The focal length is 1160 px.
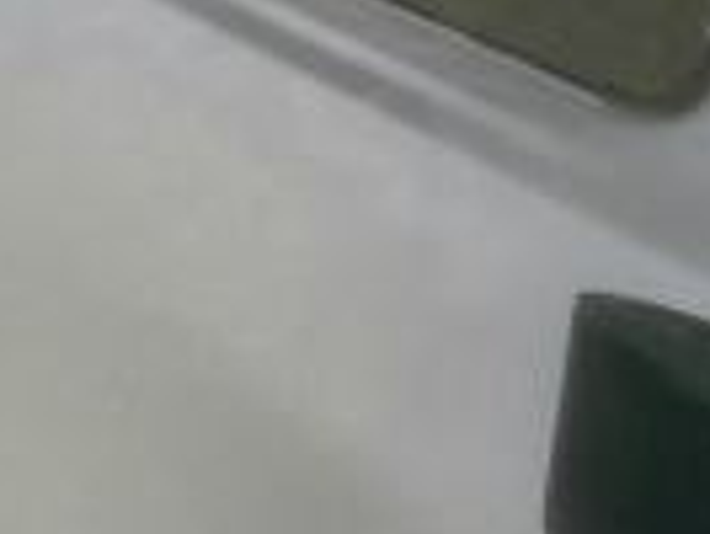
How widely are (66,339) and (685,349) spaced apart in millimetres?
140

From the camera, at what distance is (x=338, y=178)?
229 millimetres

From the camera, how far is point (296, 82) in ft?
0.806

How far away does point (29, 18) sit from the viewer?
265 millimetres

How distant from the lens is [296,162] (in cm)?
23.3

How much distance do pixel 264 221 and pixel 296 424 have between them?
45 mm

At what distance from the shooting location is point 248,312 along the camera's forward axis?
213mm

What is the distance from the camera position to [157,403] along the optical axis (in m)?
0.202

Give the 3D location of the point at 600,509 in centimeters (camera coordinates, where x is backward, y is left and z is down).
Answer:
(-10.0, -1.9, 2.0)

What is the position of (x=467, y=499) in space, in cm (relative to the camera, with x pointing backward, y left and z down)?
(-18.9, -1.6, 3.6)

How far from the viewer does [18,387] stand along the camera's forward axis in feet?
0.671

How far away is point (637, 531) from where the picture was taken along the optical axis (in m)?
0.095

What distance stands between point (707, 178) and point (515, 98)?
0.124ft

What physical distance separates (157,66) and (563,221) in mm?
92

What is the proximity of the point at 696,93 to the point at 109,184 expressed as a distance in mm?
110

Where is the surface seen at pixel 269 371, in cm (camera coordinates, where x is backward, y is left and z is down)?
(-20.5, 1.5, 1.8)

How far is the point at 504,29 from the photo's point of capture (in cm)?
23.8
